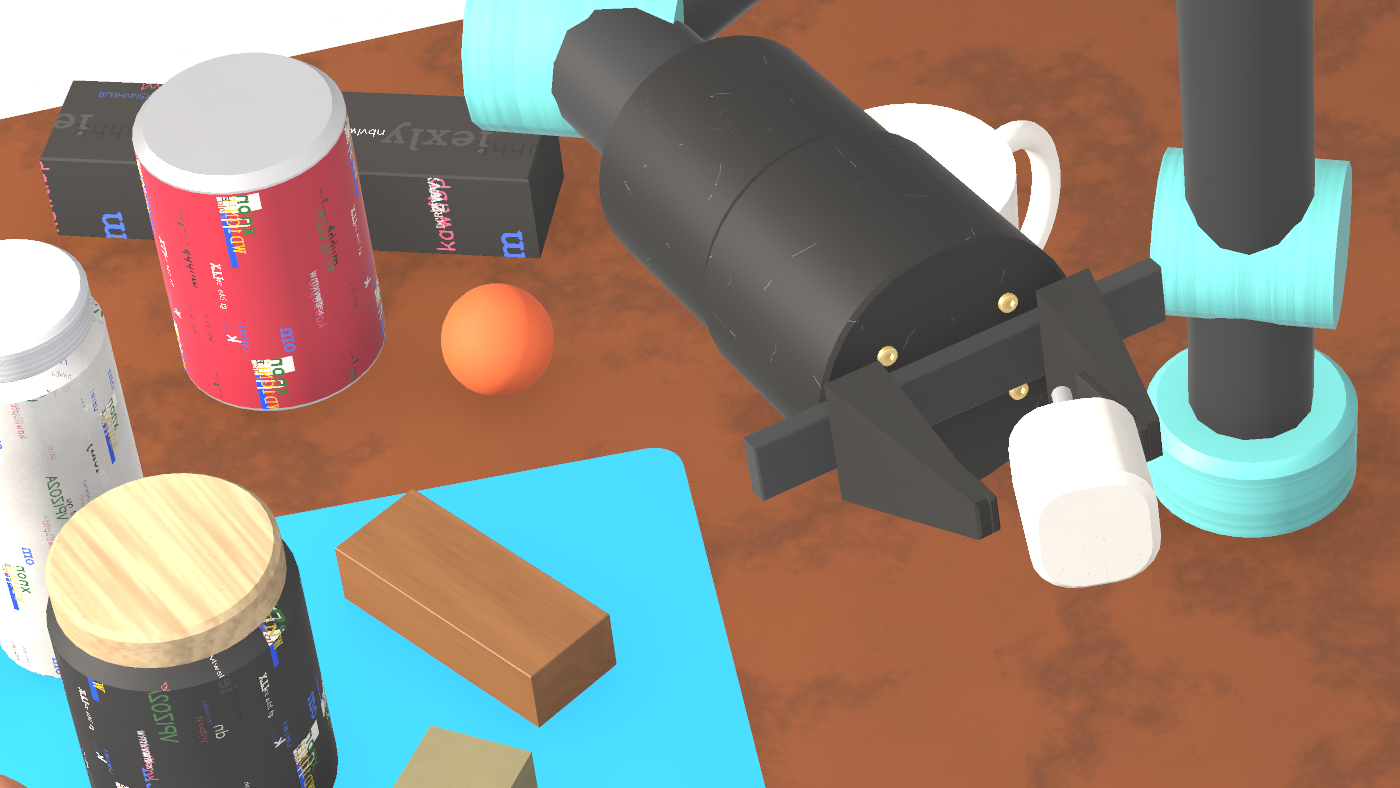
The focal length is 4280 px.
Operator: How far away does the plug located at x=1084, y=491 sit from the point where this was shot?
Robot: about 98 centimeters
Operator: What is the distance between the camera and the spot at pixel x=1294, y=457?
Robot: about 141 centimeters
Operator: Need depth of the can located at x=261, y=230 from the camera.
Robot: about 146 centimeters
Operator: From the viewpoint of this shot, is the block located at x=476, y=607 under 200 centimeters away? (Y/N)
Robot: Y
